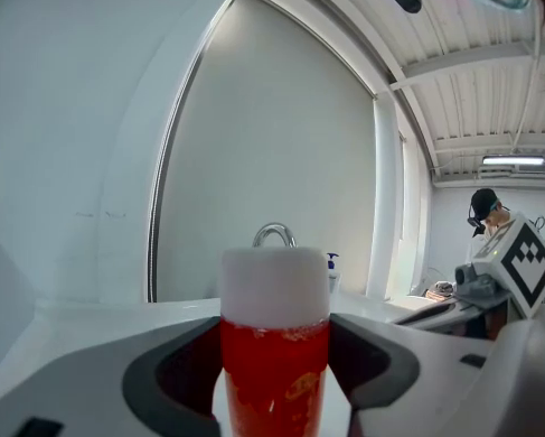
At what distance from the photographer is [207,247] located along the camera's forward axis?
1.754 feet

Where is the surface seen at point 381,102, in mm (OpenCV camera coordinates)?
(1120, -1237, 1416)

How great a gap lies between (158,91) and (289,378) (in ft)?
1.78

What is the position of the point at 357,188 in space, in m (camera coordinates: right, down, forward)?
(0.616, -0.223, 1.148)

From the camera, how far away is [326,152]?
92.0cm

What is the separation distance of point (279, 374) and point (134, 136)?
1.513ft

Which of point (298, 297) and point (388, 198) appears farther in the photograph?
point (388, 198)

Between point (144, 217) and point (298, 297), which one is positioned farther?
point (144, 217)

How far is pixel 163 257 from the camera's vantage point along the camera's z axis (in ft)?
1.48

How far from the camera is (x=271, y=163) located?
2.275 ft

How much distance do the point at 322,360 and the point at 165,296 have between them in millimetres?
538

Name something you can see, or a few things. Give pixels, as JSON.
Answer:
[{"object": "bottle", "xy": [275, 393]}]

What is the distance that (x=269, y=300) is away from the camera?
3.04 inches

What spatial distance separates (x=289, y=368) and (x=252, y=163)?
0.65 meters

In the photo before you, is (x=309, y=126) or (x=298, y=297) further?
(x=309, y=126)

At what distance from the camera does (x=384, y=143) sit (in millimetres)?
1372

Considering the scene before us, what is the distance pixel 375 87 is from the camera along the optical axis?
1.37 meters

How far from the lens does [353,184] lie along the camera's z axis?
1.11 m
